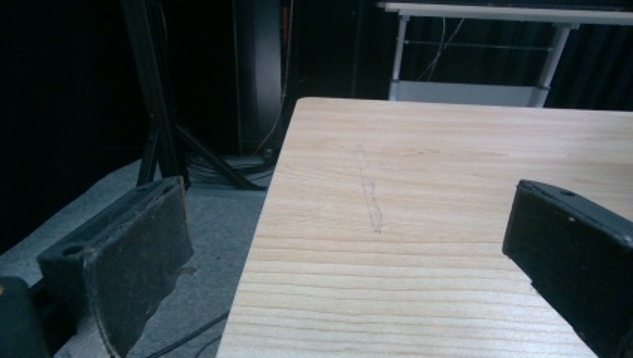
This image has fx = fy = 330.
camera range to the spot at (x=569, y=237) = 3 in.
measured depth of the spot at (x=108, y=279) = 2 in.
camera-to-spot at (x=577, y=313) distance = 3 in.
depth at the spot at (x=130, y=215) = 3 in.
